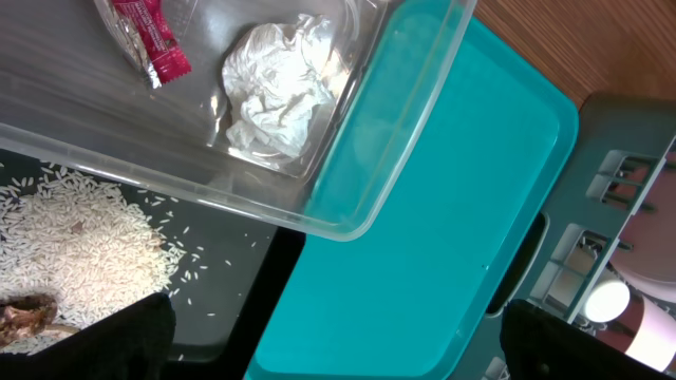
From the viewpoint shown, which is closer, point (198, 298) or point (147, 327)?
point (147, 327)

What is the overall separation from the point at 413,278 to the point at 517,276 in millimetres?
147

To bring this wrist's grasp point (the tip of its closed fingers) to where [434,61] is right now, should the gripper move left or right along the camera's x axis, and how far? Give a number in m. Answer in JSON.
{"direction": "right", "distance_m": 0.060}

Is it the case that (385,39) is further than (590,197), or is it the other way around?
(590,197)

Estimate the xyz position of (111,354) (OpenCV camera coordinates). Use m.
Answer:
(-0.047, 0.034, 0.070)

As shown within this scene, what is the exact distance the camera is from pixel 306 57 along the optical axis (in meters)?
0.216

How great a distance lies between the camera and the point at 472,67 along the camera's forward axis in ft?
1.119

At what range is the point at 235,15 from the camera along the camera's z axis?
0.789ft

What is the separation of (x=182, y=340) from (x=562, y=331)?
1.034 ft

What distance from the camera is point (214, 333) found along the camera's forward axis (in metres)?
0.315

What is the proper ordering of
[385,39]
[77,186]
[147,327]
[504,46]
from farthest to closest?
1. [504,46]
2. [385,39]
3. [77,186]
4. [147,327]

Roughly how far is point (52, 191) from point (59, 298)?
8.2 cm

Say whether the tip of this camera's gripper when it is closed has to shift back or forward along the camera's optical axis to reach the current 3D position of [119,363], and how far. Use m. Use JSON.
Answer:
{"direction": "back", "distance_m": 0.022}

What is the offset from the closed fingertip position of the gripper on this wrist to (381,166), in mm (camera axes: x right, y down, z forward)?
(28, -50, 125)

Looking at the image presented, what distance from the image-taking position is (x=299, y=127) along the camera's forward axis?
228mm

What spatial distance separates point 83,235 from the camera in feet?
0.800

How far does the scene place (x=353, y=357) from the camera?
1.312 feet

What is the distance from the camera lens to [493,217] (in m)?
0.426

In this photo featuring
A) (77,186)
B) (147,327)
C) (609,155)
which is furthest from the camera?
(609,155)

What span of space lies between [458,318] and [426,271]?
4.35 inches

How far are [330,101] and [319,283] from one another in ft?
0.588

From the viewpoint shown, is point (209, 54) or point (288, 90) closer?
point (288, 90)

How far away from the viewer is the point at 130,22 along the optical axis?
0.616 ft

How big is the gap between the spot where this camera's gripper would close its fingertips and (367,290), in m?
0.293

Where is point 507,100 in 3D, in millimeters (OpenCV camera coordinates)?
(184, -99, 374)

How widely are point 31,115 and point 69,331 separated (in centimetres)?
16.3

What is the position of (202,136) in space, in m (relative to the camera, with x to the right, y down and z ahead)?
(-0.103, -0.041, 0.256)
